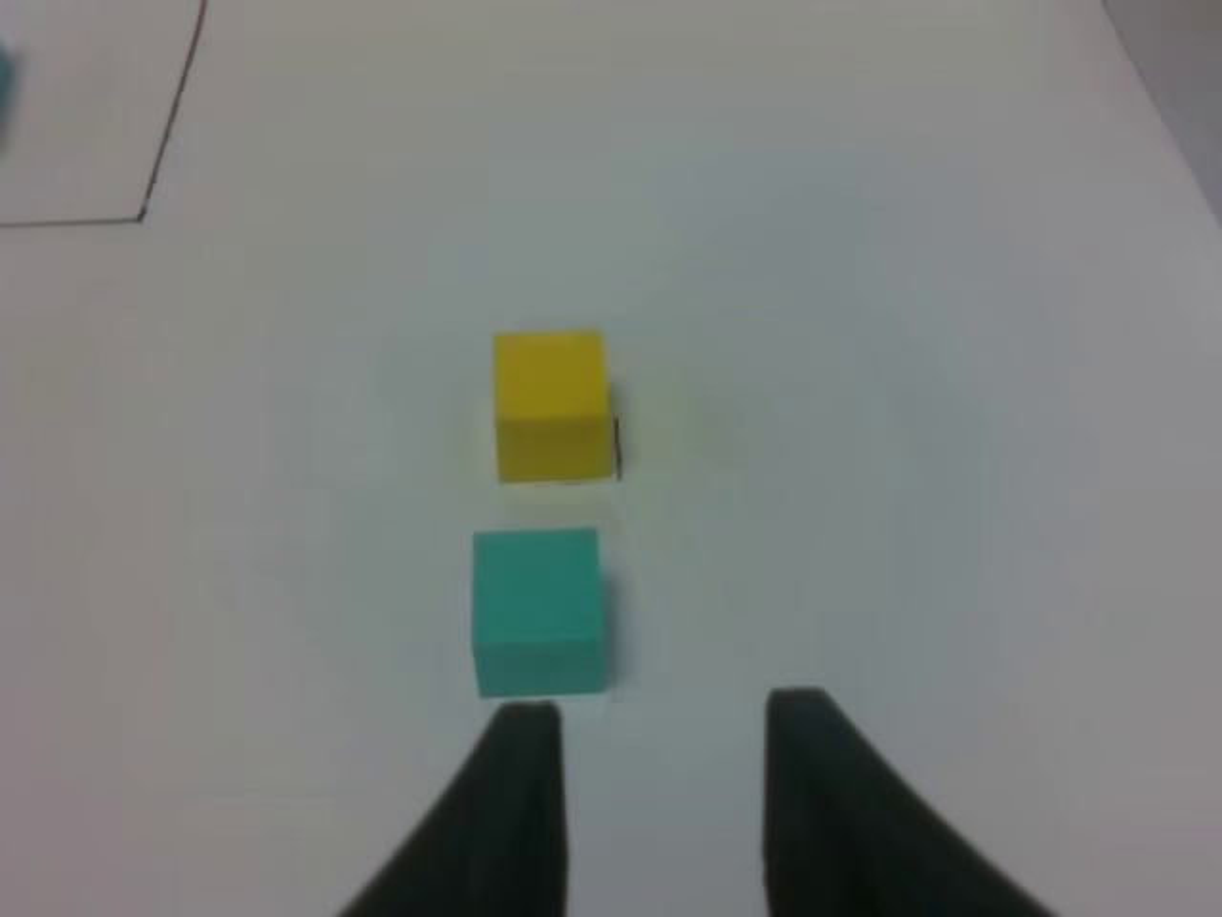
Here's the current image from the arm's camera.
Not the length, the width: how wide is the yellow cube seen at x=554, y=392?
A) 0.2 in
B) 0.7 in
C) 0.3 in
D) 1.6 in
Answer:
D
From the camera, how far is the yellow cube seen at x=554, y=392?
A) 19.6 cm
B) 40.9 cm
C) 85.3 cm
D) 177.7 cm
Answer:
B
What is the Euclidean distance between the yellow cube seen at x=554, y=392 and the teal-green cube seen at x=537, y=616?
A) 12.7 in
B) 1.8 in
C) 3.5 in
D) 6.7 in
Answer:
C
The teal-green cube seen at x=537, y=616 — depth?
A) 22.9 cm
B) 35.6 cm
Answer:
B
